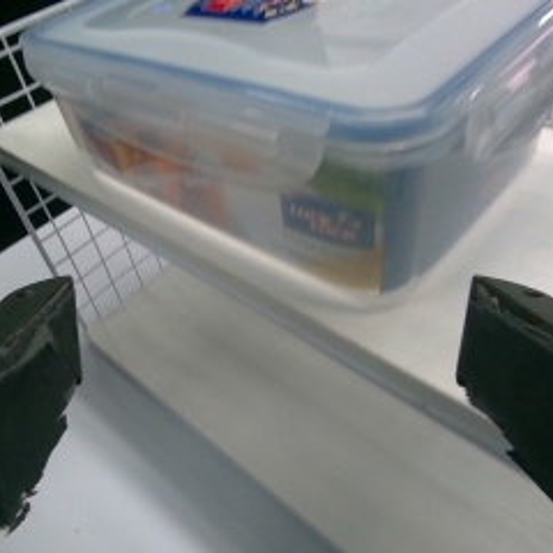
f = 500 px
Q1. Actual length of the container label at pixel (335, 224), please.
[A] 61 mm
[B] 29 mm
[C] 127 mm
A1. B

Q2. Figure out whether the box or the container label at pixel (335, 224) is nearer the camera.
[A] the box
[B] the container label
A2. A

